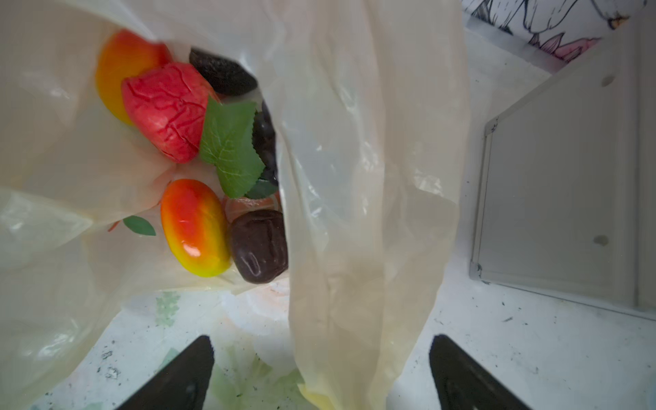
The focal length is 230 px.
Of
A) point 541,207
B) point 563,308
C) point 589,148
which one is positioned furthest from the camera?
point 563,308

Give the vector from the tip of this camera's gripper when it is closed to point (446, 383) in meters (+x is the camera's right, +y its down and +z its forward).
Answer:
(0.045, 0.004, -0.014)

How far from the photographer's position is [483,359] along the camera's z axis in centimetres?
21.9

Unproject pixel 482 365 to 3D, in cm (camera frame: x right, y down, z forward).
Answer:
(15.4, 13.1, 21.9)

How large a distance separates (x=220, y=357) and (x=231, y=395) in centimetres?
3.2

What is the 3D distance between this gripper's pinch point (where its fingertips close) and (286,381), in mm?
150

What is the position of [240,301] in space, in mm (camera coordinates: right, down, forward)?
(-76, 74, 218)

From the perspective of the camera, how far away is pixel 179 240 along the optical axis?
0.173 metres

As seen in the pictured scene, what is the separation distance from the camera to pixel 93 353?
0.208m

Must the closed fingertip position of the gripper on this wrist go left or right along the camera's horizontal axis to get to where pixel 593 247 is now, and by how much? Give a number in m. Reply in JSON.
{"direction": "right", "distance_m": 0.156}

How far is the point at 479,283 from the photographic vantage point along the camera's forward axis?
22.8cm

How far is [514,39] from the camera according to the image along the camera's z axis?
28.1 cm

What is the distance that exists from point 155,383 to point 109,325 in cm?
21.0

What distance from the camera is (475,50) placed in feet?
0.854

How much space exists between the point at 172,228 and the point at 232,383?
0.464ft

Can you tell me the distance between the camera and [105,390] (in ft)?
0.672

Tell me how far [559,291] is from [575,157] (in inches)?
3.23

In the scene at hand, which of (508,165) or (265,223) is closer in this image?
(265,223)

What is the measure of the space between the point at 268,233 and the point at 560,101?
9.27 inches

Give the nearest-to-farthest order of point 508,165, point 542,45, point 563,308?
point 508,165, point 563,308, point 542,45

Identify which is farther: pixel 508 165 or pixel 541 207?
pixel 508 165

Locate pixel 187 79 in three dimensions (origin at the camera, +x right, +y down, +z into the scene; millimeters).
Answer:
(-105, -101, 180)

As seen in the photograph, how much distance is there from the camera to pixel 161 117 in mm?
176

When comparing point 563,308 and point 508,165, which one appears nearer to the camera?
point 508,165

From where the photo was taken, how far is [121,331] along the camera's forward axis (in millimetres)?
211

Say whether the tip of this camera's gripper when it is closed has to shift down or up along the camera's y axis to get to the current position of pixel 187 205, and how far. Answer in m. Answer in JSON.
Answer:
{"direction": "up", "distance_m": 0.059}

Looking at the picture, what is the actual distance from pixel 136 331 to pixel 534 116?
0.389 metres
